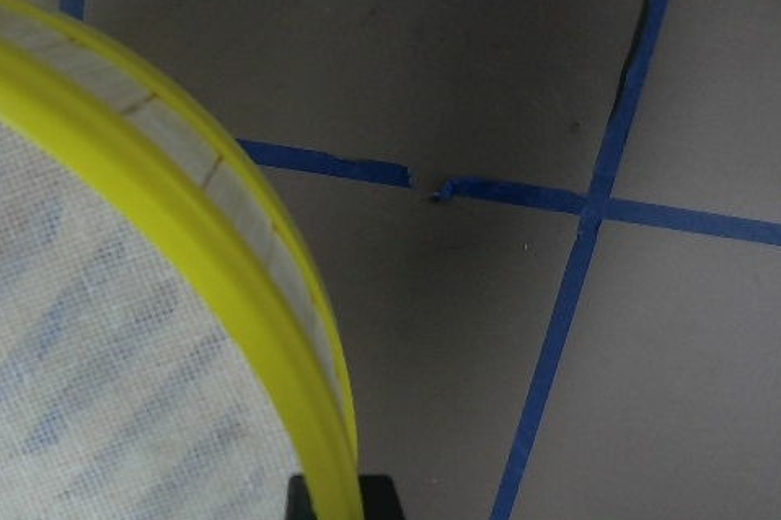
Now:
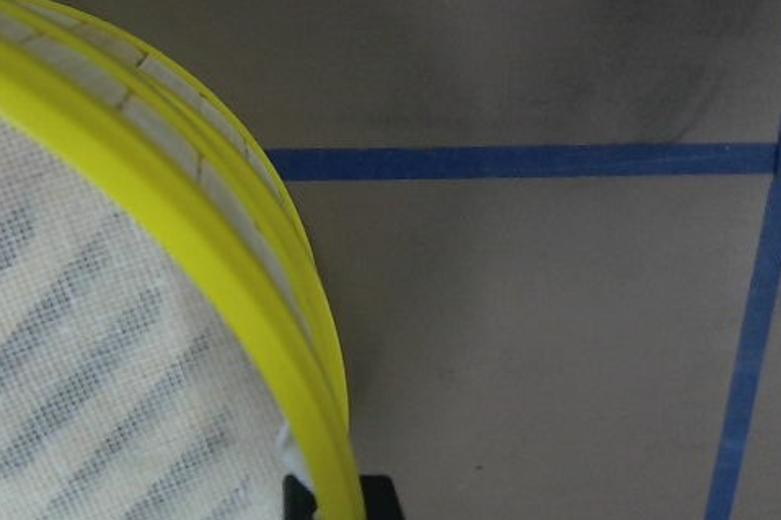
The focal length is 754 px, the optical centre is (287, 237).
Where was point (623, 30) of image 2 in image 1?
out of view
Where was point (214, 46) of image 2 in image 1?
out of view
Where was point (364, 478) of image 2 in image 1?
on the gripper
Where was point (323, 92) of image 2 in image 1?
out of view
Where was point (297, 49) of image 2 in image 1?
out of view
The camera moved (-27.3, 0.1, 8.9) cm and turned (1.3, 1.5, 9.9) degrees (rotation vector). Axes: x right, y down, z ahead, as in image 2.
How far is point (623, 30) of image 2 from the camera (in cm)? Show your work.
In image 1: out of view, so can't triangulate
Depth by eye: about 22.4 cm
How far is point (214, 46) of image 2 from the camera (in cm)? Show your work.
In image 1: out of view, so can't triangulate
Depth by eye: about 21.9 cm
